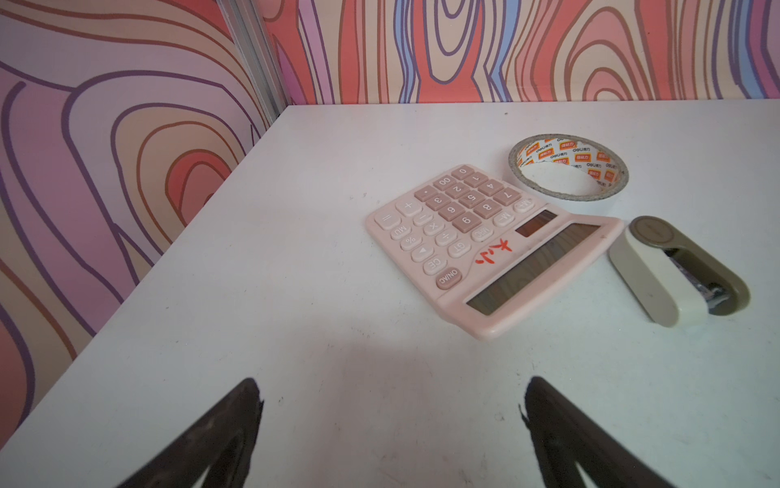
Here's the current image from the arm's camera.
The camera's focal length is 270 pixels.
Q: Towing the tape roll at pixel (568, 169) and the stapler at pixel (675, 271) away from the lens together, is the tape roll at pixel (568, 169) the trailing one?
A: no
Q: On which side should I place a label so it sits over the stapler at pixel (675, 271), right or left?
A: right
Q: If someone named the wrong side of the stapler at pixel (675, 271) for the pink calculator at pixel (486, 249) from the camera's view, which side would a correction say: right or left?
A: left
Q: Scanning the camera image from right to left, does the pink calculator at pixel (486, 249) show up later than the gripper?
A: no
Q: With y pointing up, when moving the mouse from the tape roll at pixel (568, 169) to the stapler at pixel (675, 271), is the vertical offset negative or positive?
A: negative
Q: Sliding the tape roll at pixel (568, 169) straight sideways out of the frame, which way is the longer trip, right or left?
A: left
